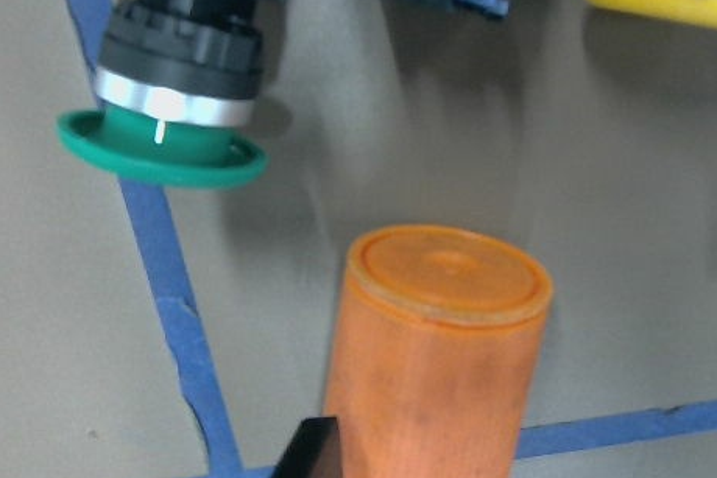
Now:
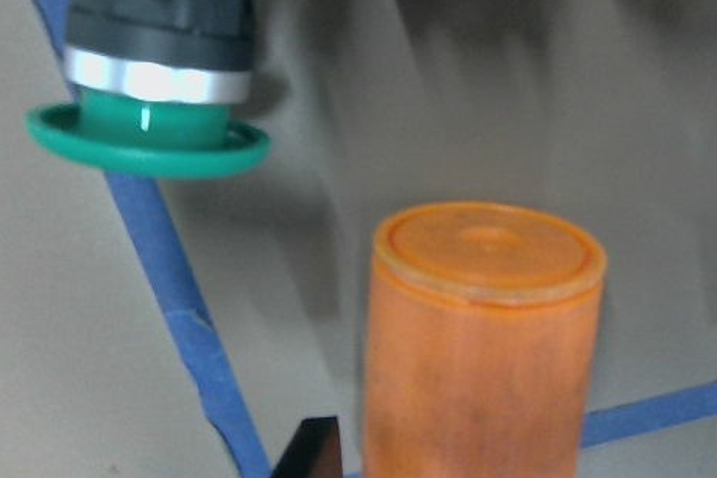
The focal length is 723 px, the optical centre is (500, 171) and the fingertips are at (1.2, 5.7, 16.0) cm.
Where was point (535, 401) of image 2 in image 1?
[475, 411]
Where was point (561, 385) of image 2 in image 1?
[500, 399]
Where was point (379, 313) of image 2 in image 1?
[345, 321]
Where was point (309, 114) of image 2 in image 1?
[304, 138]
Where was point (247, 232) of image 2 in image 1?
[237, 235]
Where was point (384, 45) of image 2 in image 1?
[377, 85]
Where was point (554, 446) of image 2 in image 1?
[488, 452]
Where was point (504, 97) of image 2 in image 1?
[480, 137]
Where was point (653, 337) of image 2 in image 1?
[595, 363]
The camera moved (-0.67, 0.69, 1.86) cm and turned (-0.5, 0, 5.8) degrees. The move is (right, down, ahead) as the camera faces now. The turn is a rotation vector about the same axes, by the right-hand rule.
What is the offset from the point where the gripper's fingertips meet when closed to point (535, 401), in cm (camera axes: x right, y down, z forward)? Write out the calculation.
In image 1: (475, 411)
Lens distortion: small
With the camera's turn undone = (475, 411) rotated by (0.5, 0, -5.8) degrees = (499, 405)
Parallax in x = 499 - 535 = -36 px
Pixels from centre = 499 - 500 = -1 px
Depth = (focal length × move right - pixels from centre × move ahead) / parallax = (723 × (-0.67) - (-1) × 1.86) / (-36) = (-484.41 - (-1.86)) / (-36) = -482.55 / (-36) = 13.4 cm
Right of the camera = (x - centre x) × depth / focal length = (535 - 500) × 13.4 / 723 = 0.6 cm
Down from the camera = (y - centre y) × depth / focal length = (401 - 171) × 13.4 / 723 = 4.3 cm
From the fingertips = (right, down, depth) - fingertips = (0.6, 4.3, 13.4) - (1.2, 5.7, 16.0) = (-0.6, -1.4, -2.6) cm
Between the fingers? maybe
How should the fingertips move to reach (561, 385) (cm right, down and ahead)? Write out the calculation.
In image 1: (500, 399)
Lens distortion: small
With the camera's turn undone = (500, 399) rotated by (0.5, 0, -5.8) degrees = (523, 391)
Parallax in x = 523 - 561 = -38 px
Pixels from centre = 523 - 500 = 23 px
Depth = (focal length × move right - pixels from centre × move ahead) / parallax = (723 × (-0.67) - 23 × 1.86) / (-38) = (-484.41 - 42.78) / (-38) = -527.19 / (-38) = 13.9 cm
Right of the camera = (x - centre x) × depth / focal length = (561 - 500) × 13.9 / 723 = 1.2 cm
Down from the camera = (y - centre y) × depth / focal length = (385 - 171) × 13.9 / 723 = 4.1 cm
From the fingertips = (right, down, depth) - fingertips = (1.2, 4.1, 13.9) - (1.2, 5.7, 16.0) = (0.0, -1.6, -2.1) cm
Between the fingers? no
